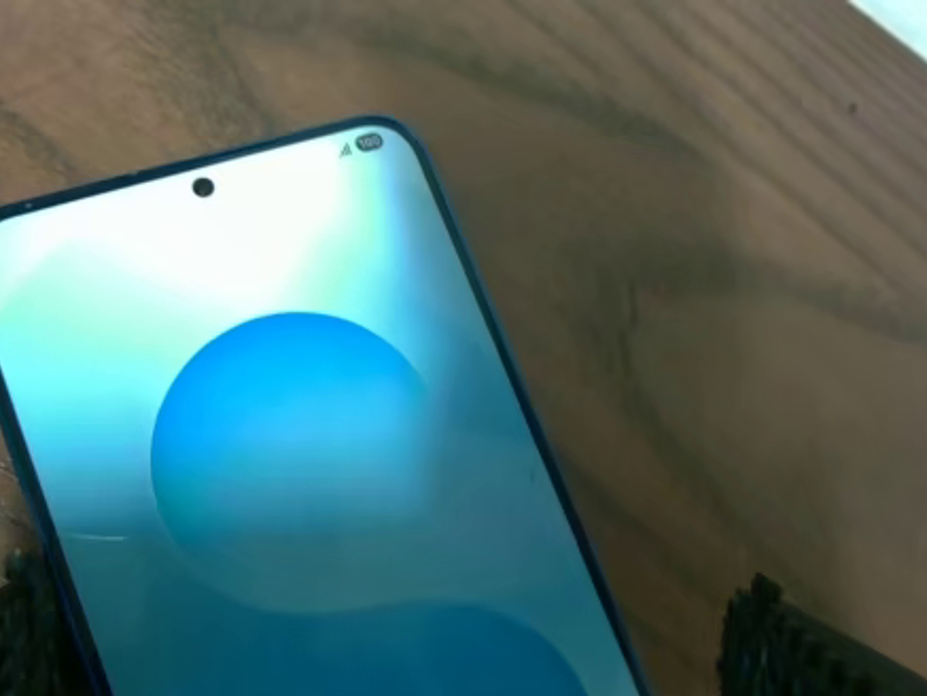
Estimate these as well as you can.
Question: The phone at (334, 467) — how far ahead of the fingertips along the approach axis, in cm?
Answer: 2.0 centimetres

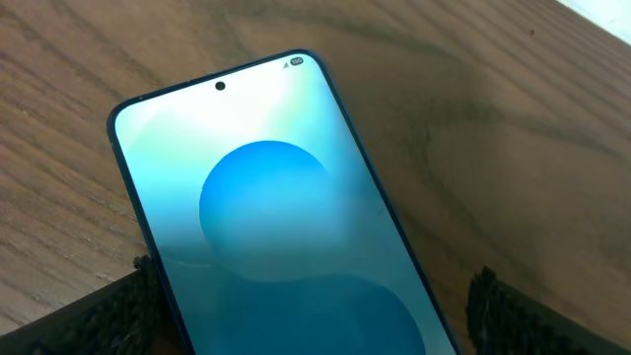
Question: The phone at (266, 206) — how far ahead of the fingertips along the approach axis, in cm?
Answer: 1.3 centimetres

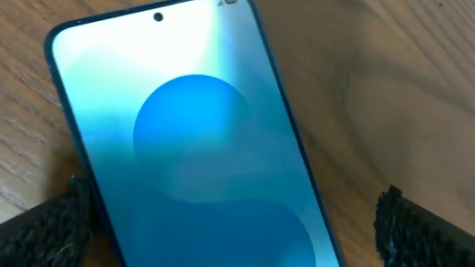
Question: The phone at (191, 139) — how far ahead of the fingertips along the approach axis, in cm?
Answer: 1.5 centimetres

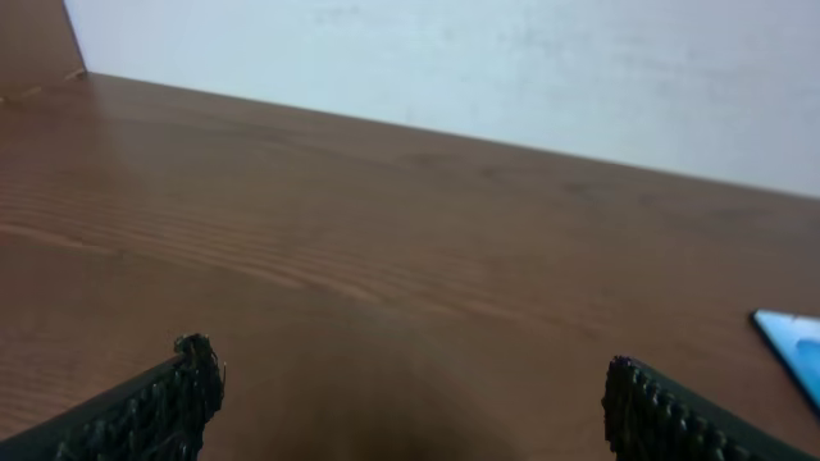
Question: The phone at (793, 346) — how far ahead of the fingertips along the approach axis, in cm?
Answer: 19.4 centimetres

